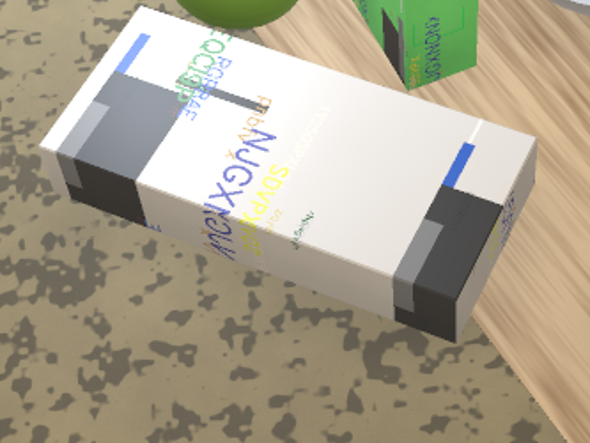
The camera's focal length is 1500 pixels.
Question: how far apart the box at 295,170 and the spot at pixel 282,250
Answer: 3.6 cm

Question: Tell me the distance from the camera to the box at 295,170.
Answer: 65.3 cm

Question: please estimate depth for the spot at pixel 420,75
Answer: 71.3 cm

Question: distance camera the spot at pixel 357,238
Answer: 63.0 cm

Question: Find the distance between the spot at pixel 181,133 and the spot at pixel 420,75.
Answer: 12.2 cm

